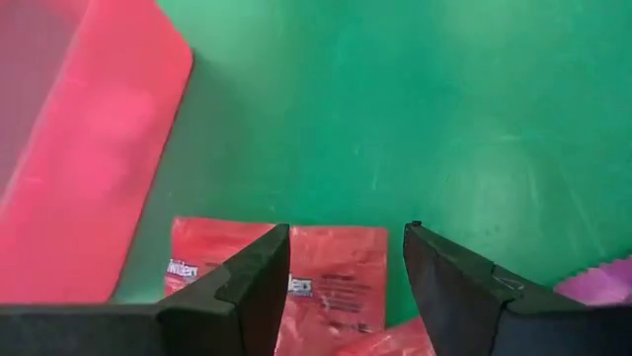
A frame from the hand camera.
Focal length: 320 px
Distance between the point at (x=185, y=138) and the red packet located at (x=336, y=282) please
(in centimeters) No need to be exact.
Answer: About 12 centimeters, straight-line.
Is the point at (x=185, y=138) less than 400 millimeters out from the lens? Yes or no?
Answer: Yes.
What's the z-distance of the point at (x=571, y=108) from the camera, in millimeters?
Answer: Its depth is about 127 millimeters.
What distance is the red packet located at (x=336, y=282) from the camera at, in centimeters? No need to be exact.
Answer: It's about 13 centimeters away.
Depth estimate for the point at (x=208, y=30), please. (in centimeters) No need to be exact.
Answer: It's 20 centimeters away.
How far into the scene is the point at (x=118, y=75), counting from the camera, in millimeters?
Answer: Its depth is about 151 millimeters.
